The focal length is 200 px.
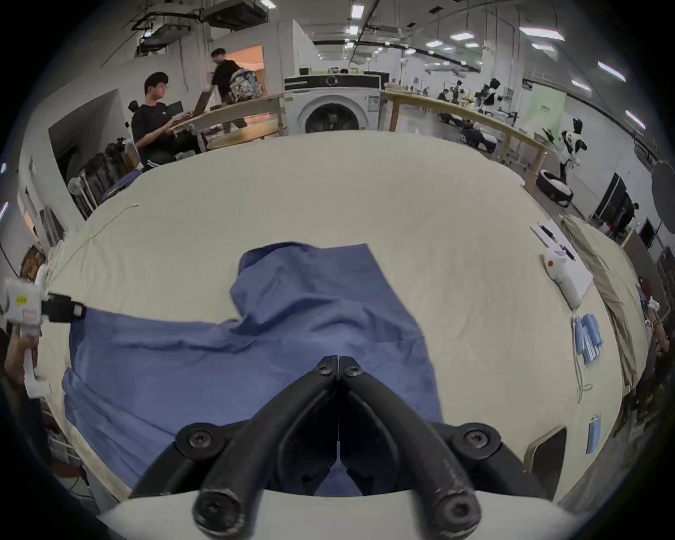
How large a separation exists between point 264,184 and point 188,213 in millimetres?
186

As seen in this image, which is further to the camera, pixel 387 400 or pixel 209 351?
pixel 209 351

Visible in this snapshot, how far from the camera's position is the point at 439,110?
929 mm

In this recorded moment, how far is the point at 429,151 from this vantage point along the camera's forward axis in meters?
0.563

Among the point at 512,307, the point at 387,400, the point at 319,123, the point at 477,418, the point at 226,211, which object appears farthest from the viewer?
the point at 319,123

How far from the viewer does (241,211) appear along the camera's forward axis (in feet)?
1.110

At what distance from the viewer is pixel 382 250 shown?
27.2 cm

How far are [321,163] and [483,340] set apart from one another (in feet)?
1.622

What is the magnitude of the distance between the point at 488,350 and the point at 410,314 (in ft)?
0.361

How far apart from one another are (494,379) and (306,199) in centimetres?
39.8

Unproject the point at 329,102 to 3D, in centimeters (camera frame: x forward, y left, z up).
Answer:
(93.5, 4.6, 102.0)

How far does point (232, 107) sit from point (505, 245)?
1.630 m

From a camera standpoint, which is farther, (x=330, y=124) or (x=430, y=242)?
(x=330, y=124)

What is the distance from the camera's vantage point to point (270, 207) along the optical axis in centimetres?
34.1

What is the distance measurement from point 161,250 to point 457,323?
493 mm

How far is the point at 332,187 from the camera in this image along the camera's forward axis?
379mm

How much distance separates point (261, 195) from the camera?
14.58 inches

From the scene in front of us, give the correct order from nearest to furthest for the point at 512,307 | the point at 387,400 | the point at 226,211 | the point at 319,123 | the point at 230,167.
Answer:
the point at 387,400 → the point at 512,307 → the point at 226,211 → the point at 230,167 → the point at 319,123

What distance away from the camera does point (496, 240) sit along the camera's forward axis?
287 millimetres

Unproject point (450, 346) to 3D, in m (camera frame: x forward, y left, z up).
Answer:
(0.187, -0.125, -0.085)

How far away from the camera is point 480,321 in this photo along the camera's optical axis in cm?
20.1

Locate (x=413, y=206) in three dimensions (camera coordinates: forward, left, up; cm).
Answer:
(33.8, -14.0, 11.6)

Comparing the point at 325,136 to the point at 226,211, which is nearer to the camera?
the point at 226,211
